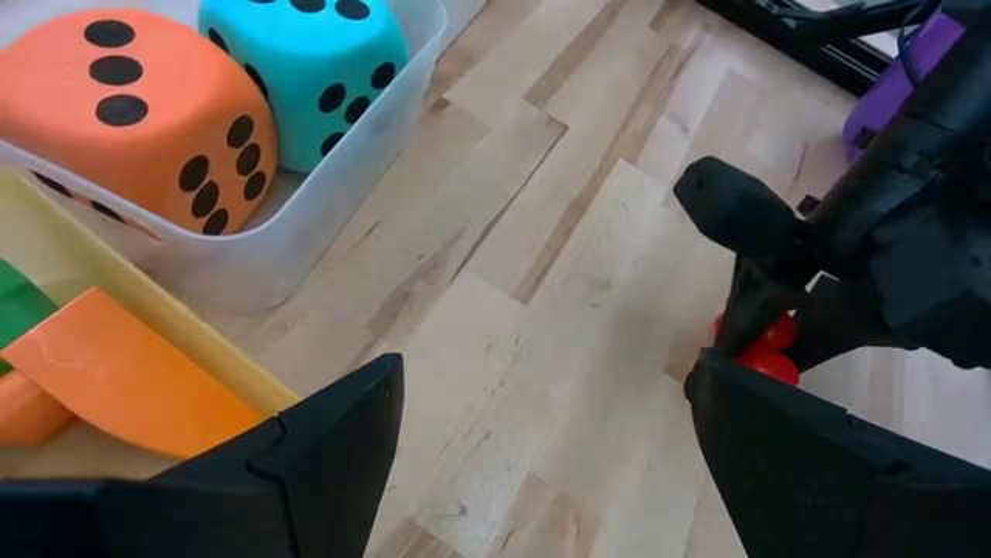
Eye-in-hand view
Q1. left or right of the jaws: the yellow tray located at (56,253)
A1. left

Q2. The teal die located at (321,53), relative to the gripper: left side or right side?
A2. left

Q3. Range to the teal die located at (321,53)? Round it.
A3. 23 cm

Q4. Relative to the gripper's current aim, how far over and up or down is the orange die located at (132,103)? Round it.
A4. left 15 cm, up 6 cm

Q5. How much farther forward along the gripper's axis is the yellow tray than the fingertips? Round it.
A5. 11 cm

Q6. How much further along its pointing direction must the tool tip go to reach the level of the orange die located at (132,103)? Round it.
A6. 11 cm

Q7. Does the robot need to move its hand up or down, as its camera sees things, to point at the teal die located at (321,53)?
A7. up

